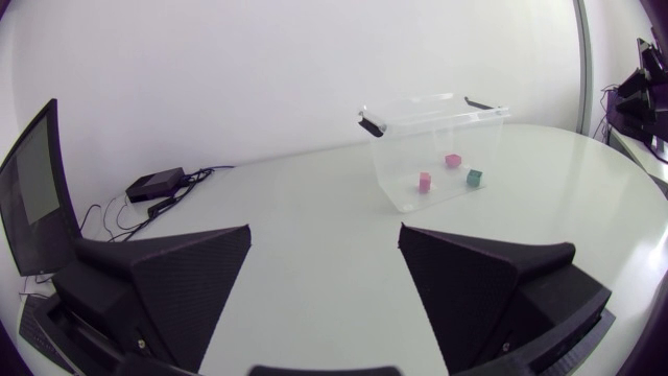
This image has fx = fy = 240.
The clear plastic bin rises 17.8 cm from the table.
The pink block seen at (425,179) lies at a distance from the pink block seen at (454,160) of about 6.6 cm.
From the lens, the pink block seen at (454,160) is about 37.9 cm away.
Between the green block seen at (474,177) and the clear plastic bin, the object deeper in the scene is the green block.
